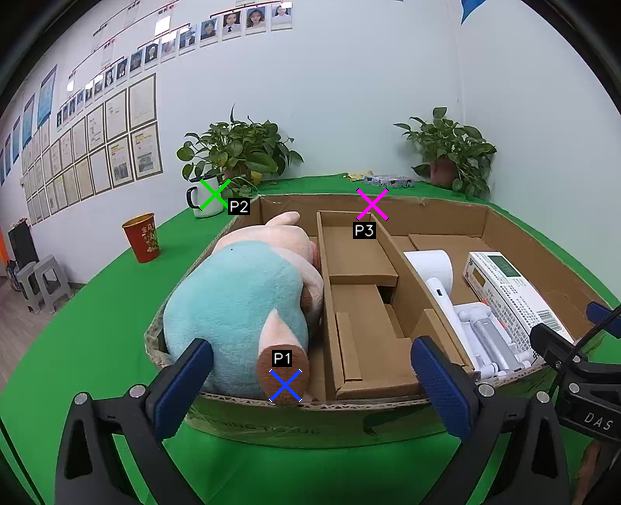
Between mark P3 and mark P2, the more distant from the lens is mark P2.
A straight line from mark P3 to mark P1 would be 36 cm long.
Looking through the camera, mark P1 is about 9 cm away.
